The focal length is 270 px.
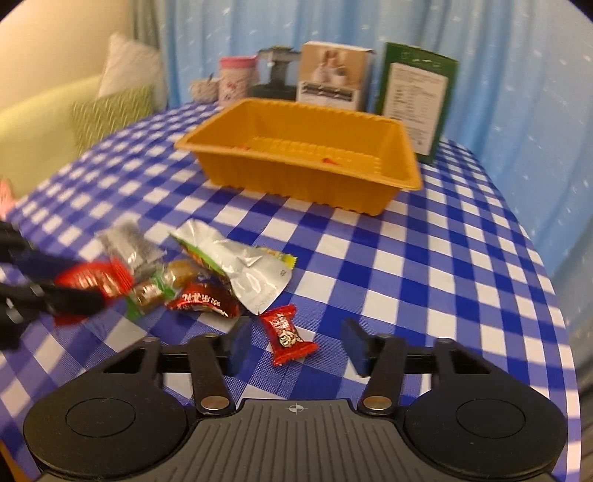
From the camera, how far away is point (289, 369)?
0.560 ft

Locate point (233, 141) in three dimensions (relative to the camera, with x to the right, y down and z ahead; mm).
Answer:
(-94, -173, 386)

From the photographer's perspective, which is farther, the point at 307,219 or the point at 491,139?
the point at 491,139

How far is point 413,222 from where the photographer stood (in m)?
0.304

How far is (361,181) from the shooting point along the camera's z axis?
264mm

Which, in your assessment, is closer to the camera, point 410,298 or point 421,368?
point 421,368

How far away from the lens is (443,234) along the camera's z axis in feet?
0.966

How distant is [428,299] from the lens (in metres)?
0.222

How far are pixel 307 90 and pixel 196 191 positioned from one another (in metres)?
0.359

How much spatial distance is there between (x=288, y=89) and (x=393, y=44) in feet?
0.976

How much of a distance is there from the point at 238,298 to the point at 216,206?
5.70 inches

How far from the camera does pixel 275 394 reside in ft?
0.514

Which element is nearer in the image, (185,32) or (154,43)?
(185,32)

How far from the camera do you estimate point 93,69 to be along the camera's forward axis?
938 millimetres

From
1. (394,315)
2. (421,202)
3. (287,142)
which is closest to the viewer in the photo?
(394,315)

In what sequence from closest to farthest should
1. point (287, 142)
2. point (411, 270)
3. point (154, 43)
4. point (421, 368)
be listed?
1. point (421, 368)
2. point (411, 270)
3. point (287, 142)
4. point (154, 43)

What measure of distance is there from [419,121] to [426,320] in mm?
357

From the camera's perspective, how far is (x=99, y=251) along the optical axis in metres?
0.232

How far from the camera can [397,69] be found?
353mm

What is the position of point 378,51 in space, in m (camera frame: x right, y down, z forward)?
(0.208, -0.518, 0.535)

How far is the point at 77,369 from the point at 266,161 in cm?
25.9

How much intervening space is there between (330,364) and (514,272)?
256 mm

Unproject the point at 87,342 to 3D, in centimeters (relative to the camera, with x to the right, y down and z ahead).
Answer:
(-16.0, 6.6, 16.0)
